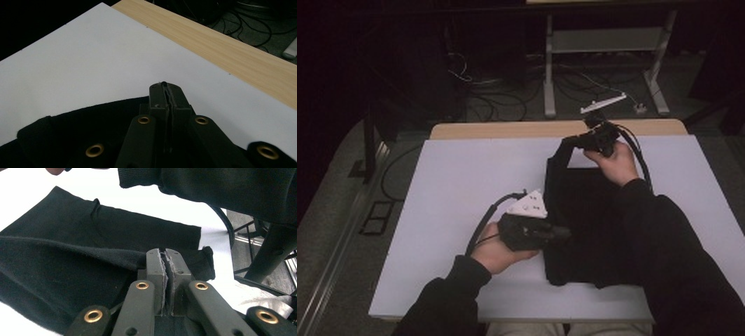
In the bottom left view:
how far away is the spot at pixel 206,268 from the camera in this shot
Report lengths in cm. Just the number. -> 21.0
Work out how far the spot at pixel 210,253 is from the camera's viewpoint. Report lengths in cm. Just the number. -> 21.5
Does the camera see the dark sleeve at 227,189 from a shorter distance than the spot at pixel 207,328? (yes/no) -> No.
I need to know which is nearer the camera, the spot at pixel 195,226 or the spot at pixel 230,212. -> spot at pixel 195,226
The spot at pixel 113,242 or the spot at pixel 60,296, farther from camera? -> spot at pixel 113,242
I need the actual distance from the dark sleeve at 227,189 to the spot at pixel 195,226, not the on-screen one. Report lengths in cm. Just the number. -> 11.4
